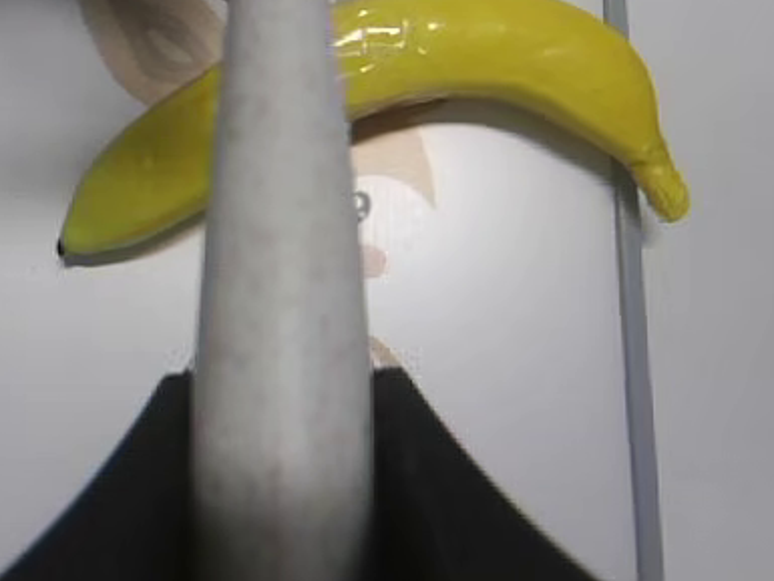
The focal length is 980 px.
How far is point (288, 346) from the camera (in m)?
0.095
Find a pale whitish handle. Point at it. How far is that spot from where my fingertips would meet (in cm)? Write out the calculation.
Where the fingertips would meet: pixel (287, 454), depth ≈ 12.1 cm
Pale whitish handle: pixel (282, 469), depth ≈ 9.1 cm
Ahead = object depth − fingertip depth = 9.1 − 12.1 = -3.0 cm
Right of the fingertips ≈ 0.0 cm
Down from the fingertips ≈ -0.5 cm
Distance = √(ahead² + right² + down²) = √((-3.0)² + 0.0² + (-0.5)²) = 3.0 cm
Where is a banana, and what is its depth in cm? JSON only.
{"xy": [451, 41], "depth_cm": 27.9}
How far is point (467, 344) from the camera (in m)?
0.301
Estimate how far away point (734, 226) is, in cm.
31.2
